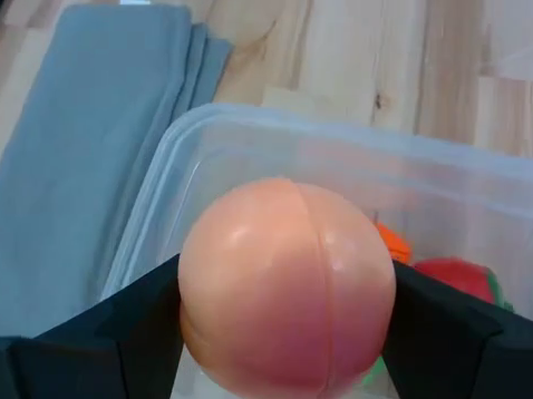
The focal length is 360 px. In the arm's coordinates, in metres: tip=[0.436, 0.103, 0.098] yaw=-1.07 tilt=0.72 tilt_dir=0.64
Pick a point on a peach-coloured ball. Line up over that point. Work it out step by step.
Peach-coloured ball: pixel (287, 283)
Spot straight below the gripper: (273, 267)
Gap right in the image ≈ 0.004 m
Gap up in the image ≈ -0.010 m
Image right, in the arm's axes = (cos(yaw), sin(yaw)) = (cos(-1.07), sin(-1.07)) = (0.480, -0.877)
Image up, in the arm's axes = (-sin(yaw), cos(yaw)) = (0.877, 0.480)
Move = gap right × image right + gap up × image up = 0.004 × (0.480, -0.877) + (-0.010) × (0.877, 0.480) = (-0.007, -0.008) m
New position = tip + move = (0.436, 0.103) + (-0.007, -0.008) = (0.429, 0.095) m
Distance to move = √((-0.007)² + (-0.008)²) = 0.011 m
Lined up before the move (within 0.02 m)? 0.011 < 0.02, so yes
